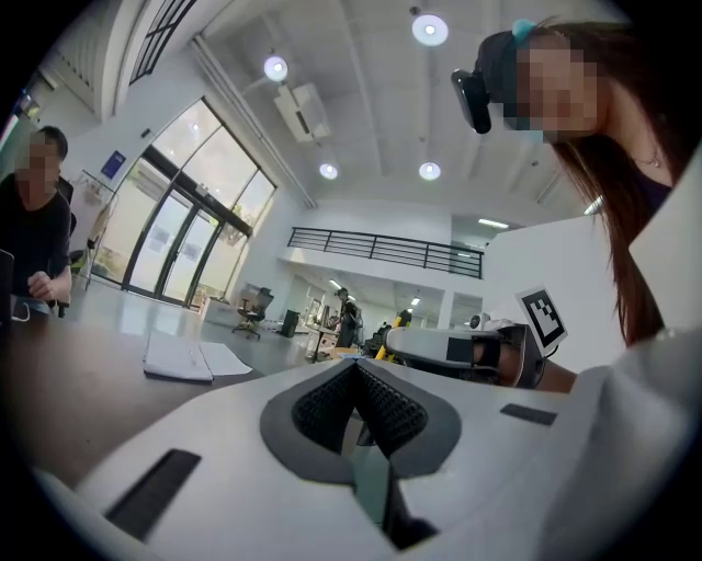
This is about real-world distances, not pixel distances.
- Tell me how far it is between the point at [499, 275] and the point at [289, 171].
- 603.9 centimeters
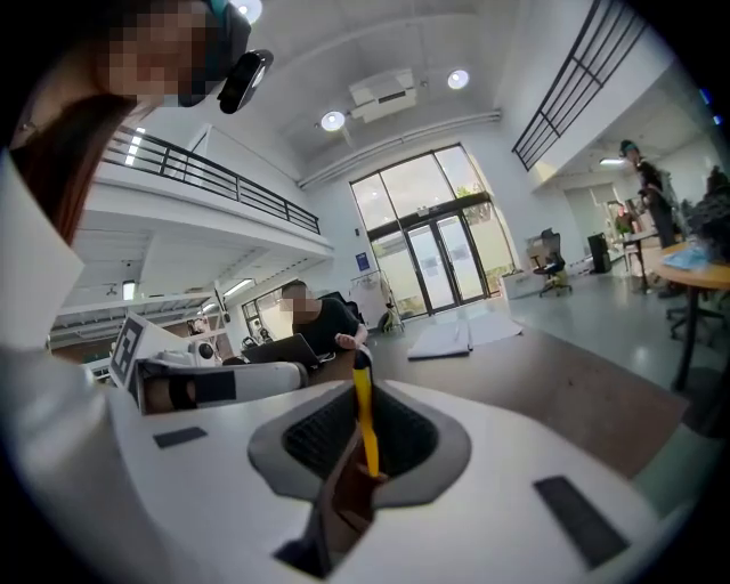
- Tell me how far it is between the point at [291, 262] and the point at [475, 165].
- 558.7 centimeters
